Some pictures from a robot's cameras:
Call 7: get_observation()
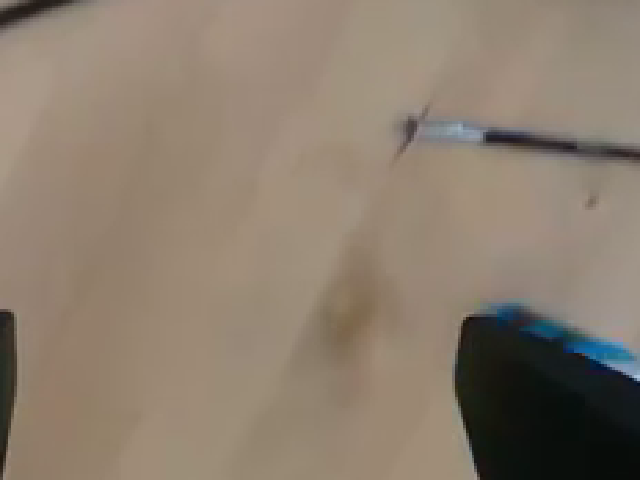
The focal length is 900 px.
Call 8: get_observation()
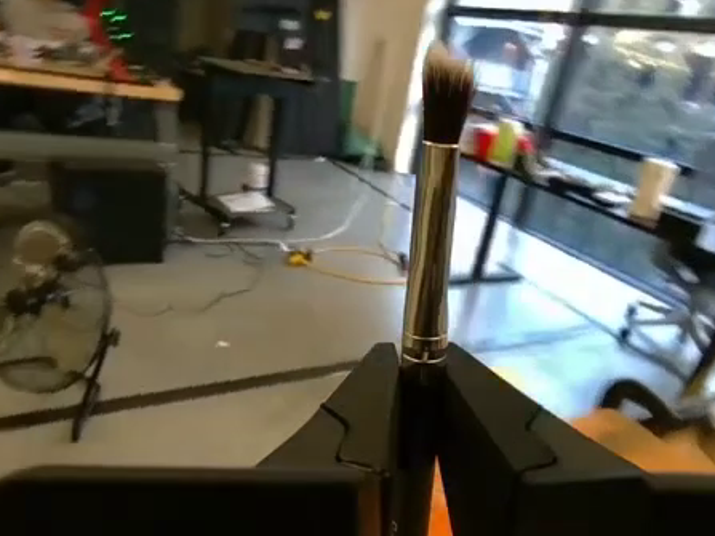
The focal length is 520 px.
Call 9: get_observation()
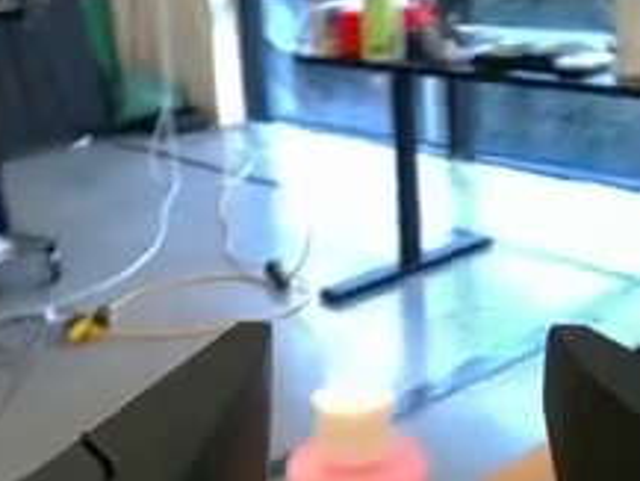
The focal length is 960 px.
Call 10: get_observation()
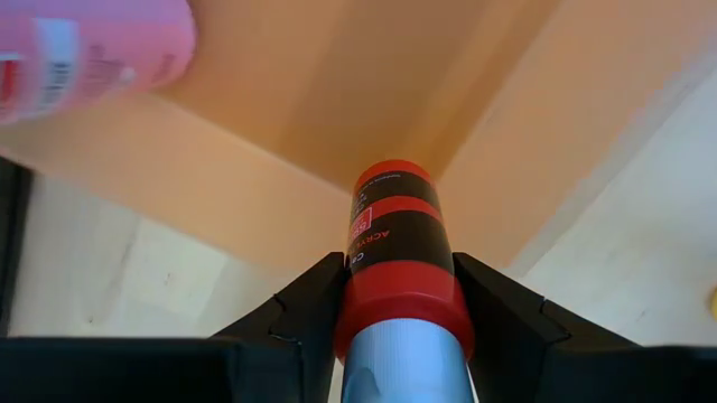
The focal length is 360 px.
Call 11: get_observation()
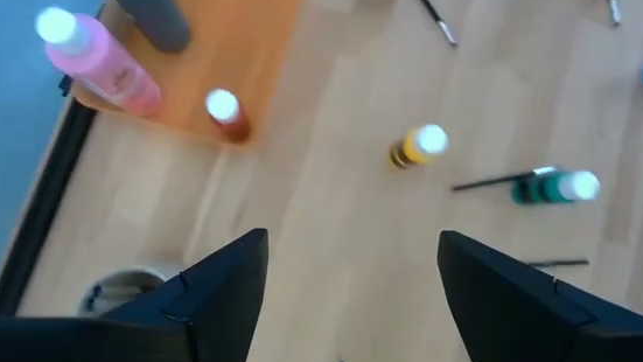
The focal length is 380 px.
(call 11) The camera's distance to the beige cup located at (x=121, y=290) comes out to 12 inches.
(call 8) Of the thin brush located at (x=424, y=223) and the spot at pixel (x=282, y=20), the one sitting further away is the spot at pixel (x=282, y=20).
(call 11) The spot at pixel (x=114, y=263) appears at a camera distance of 16 inches.
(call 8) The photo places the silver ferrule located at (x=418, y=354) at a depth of 4 inches.
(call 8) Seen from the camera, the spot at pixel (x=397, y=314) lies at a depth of 103 inches.
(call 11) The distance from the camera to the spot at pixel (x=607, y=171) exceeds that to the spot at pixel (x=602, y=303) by 16 inches.
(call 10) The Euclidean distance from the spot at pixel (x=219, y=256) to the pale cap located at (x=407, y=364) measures 6 inches.
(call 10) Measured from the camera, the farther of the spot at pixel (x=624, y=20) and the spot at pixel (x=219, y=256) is the spot at pixel (x=219, y=256).
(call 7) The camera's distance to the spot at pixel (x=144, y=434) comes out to 15 inches.
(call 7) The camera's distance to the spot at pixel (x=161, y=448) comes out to 15 inches.
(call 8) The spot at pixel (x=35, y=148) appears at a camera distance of 93 inches.
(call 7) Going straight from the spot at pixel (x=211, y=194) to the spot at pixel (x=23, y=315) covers 4 inches.
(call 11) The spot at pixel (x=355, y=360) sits 17 inches from the camera.
